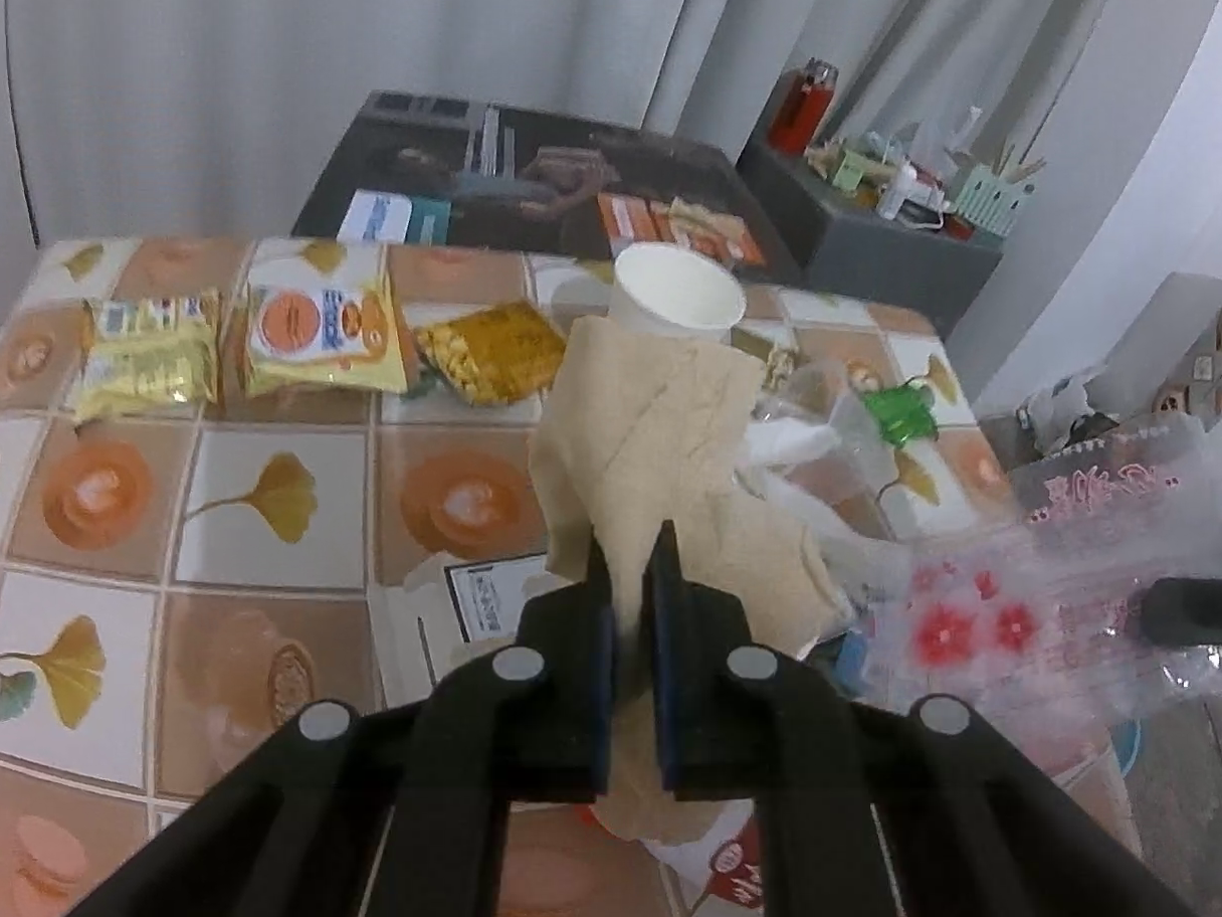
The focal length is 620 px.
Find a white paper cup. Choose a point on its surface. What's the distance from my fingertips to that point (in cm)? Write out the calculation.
Where the fingertips would meet: at (617, 552), depth ≈ 13.1 cm
White paper cup: at (668, 289), depth ≈ 33.9 cm
Ahead = object depth - fingertip depth = 33.9 - 13.1 = 20.8 cm
Right of the fingertips ≈ 2.8 cm
Down from the fingertips ≈ -9.2 cm
Total distance = √(ahead² + right² + down²) = √(20.8² + 2.8² + (-9.2)²) = 22.9 cm
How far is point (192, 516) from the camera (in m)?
0.237
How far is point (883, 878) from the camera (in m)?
0.038
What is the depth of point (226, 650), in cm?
20.3
